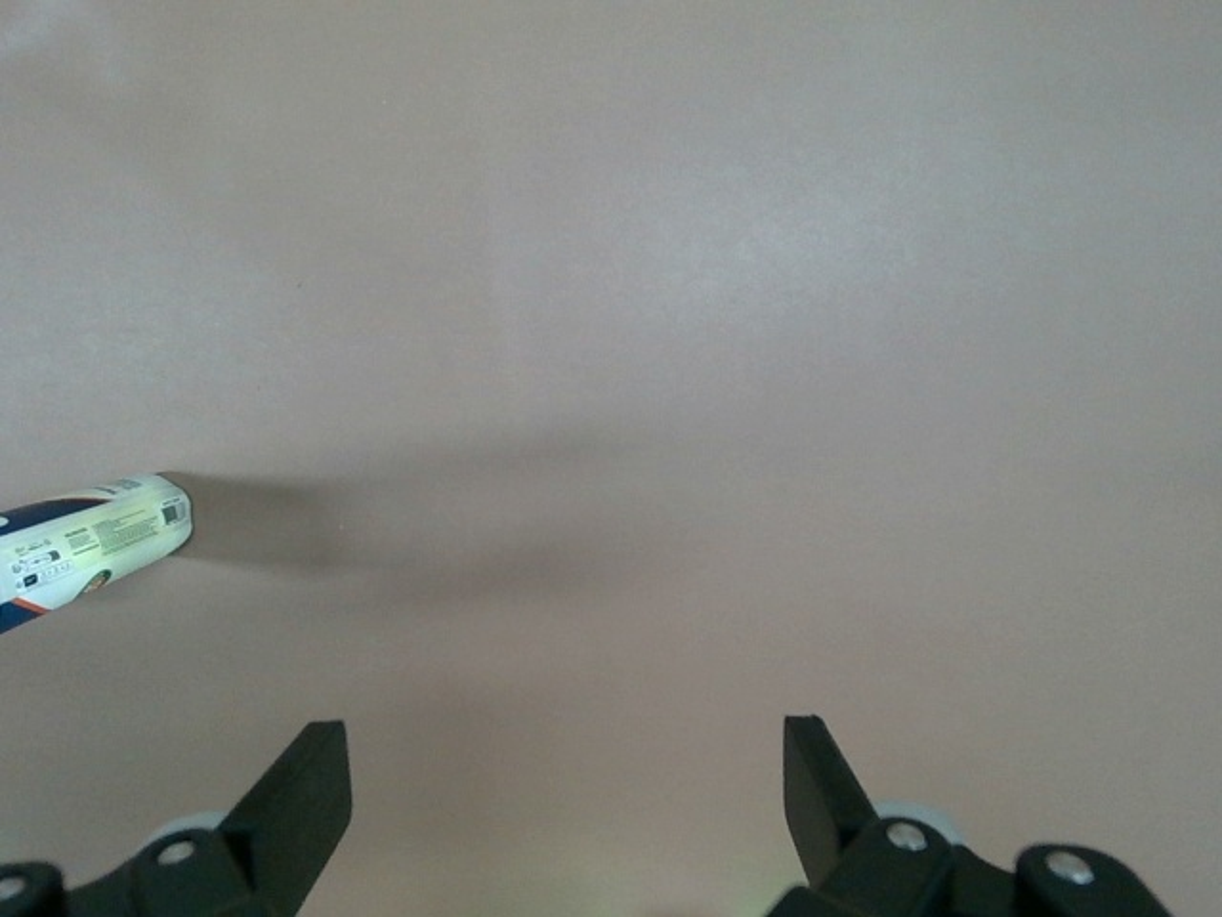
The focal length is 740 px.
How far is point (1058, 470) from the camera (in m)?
0.603
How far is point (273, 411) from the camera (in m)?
0.616
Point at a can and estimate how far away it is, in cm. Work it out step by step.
Location: (73, 543)
Opposite edges: (66, 495), (103, 585)
Apparent size = sqrt((103 - 66)**2 + (585 - 495)**2) = 97 px
Real size ~ 7.0 cm
Distance = focal length * real size / apparent size = 740 * 7.0 / 97 = 53.4 cm
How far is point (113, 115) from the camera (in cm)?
57.8
